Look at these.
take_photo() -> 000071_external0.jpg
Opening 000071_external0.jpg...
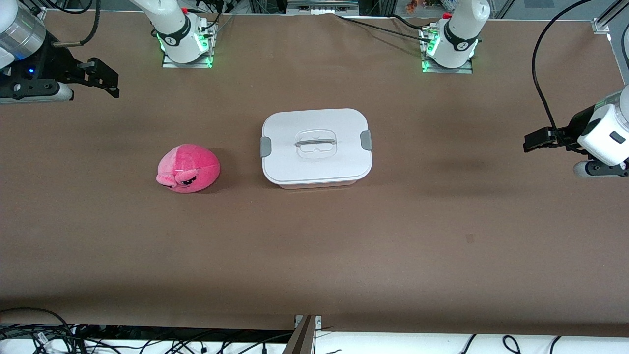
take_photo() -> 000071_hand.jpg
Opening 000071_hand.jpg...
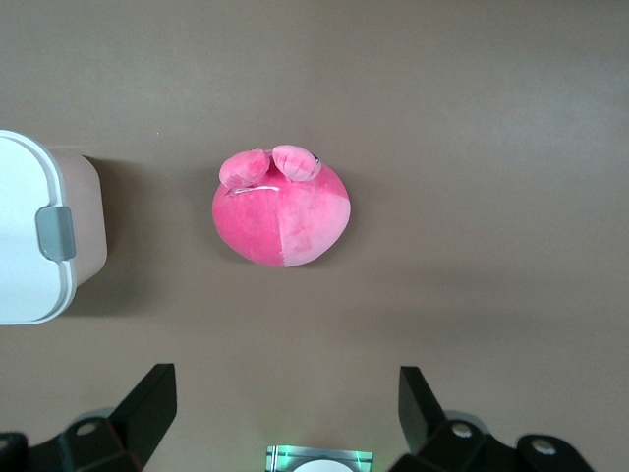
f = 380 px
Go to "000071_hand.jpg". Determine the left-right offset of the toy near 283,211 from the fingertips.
2.7 centimetres to the left
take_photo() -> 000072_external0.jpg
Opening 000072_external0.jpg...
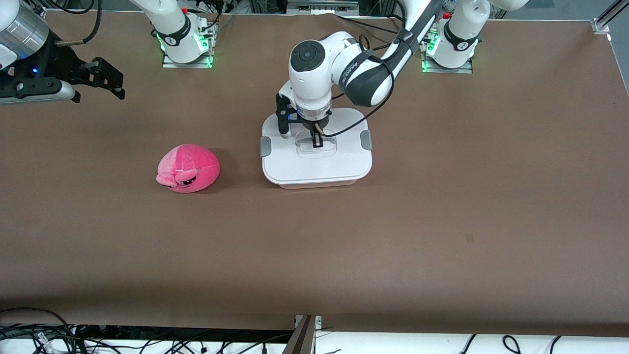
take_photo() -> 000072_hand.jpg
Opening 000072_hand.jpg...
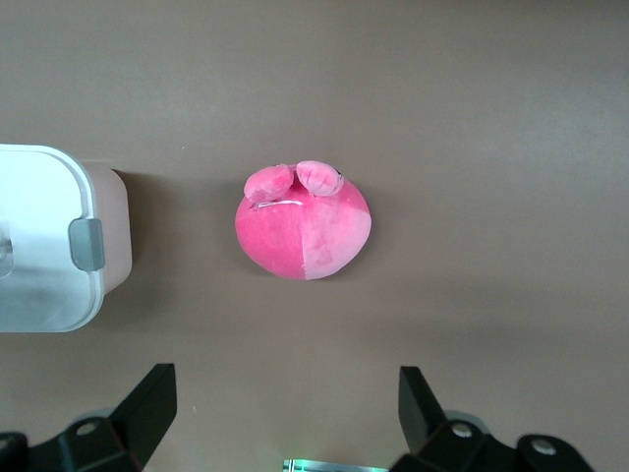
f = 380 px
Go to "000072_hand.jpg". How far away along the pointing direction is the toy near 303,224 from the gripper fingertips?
31.0 centimetres
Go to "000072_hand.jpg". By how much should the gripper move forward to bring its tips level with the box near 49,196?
29.8 centimetres
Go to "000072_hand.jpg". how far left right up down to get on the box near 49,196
30.5 centimetres to the left; 7.4 centimetres up
